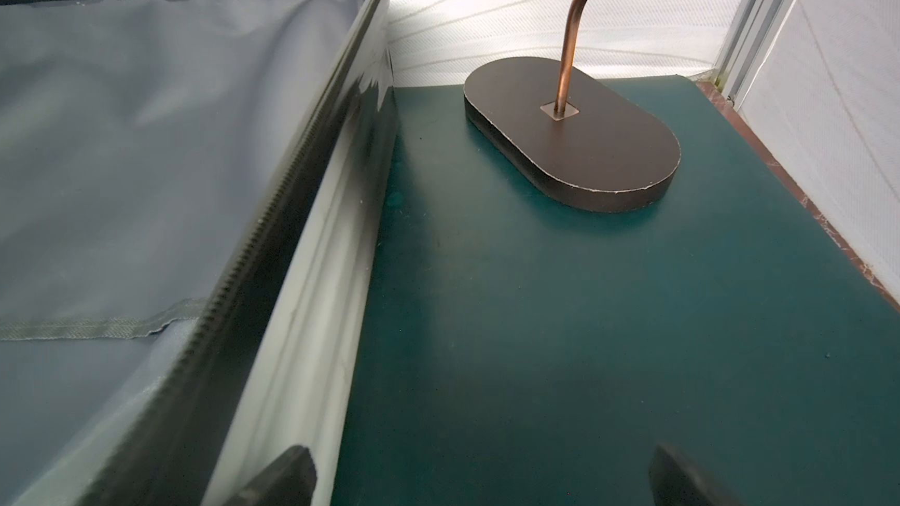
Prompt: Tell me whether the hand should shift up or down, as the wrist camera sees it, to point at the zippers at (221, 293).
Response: up

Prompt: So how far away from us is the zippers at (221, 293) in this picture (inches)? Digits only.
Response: 3

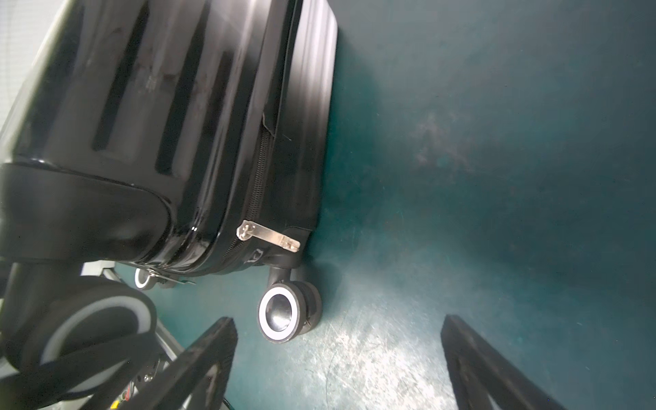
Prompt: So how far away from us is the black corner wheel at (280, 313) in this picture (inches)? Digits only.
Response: 9

